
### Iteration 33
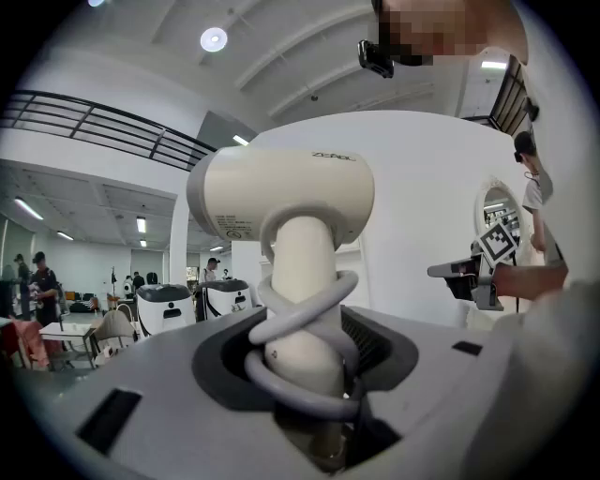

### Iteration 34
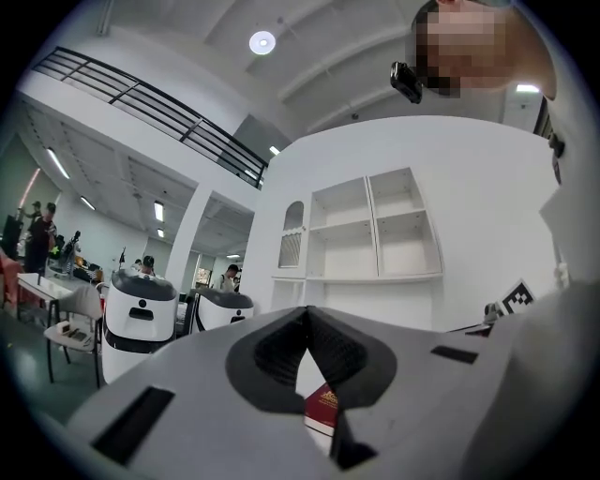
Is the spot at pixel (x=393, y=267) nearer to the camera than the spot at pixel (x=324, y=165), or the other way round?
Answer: That would be the spot at pixel (x=393, y=267).
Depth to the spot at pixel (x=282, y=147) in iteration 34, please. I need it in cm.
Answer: About 361.9 centimetres.
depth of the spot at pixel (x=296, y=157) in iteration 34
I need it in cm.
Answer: It's roughly 200.4 centimetres from the lens.
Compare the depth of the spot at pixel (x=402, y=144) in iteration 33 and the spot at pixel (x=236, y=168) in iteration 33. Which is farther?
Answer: It would be the spot at pixel (x=402, y=144) in iteration 33.
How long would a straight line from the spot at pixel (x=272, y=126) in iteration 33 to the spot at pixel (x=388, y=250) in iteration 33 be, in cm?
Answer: It's about 500.7 centimetres.
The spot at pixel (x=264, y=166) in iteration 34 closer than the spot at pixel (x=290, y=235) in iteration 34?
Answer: No.
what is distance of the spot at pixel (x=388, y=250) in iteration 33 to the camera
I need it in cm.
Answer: It's about 102.8 centimetres away.
